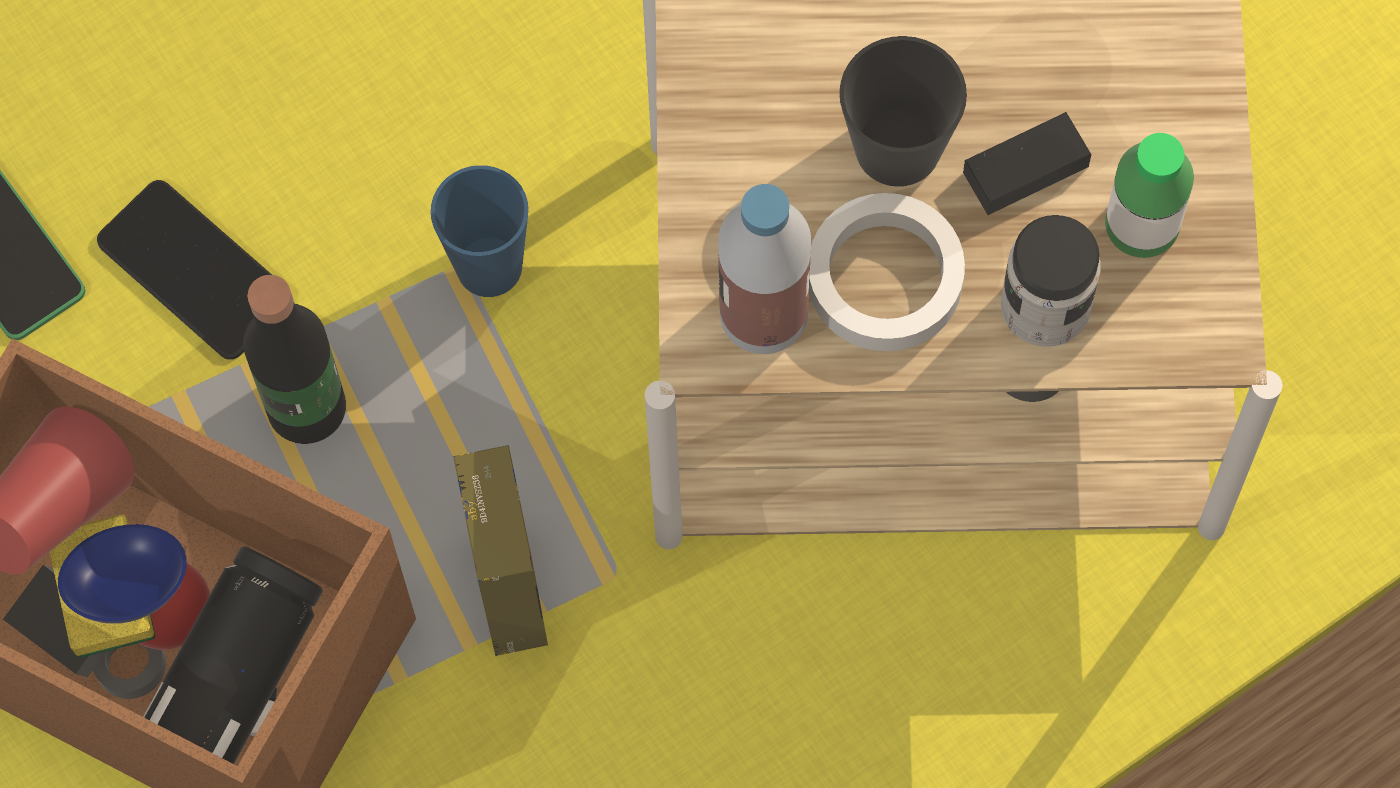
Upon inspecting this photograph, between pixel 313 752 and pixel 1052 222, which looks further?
pixel 313 752

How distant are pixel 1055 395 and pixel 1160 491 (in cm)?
17.8

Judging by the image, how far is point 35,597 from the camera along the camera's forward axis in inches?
105.28

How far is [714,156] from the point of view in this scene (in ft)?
8.242

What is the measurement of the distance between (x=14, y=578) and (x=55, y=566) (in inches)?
6.13

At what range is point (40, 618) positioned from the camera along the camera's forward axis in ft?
8.765

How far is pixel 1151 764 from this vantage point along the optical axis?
3438 millimetres

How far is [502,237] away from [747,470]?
0.263 m

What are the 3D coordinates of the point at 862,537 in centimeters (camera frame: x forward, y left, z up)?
(274.6, -12.0, -10.6)

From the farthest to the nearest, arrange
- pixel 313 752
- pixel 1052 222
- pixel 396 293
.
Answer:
pixel 396 293, pixel 313 752, pixel 1052 222

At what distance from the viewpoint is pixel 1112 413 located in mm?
2609

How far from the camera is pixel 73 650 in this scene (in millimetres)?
2581

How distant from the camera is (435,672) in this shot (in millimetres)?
2715

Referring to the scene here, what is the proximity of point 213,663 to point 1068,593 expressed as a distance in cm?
63.1

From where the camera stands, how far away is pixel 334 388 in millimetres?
2720

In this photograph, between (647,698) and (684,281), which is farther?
(647,698)

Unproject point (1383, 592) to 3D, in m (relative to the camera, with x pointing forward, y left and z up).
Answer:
(2.744, -0.506, -0.147)
